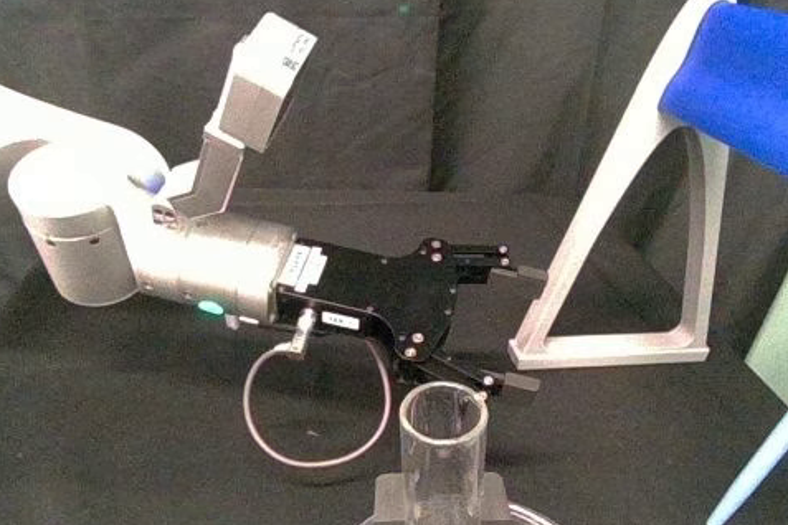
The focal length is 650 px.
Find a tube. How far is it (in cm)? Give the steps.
Location: (441, 413)
Edges: (407, 503), (479, 503)
Apparent size = 479 − 407 = 72 px
Actual size ≈ 1.5 cm
Depth = focal length × actual size / apparent size = 650 × 1.5 / 72 = 13.5 cm
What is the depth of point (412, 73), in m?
0.75
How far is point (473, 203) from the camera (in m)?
0.80
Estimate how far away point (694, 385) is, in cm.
51.6
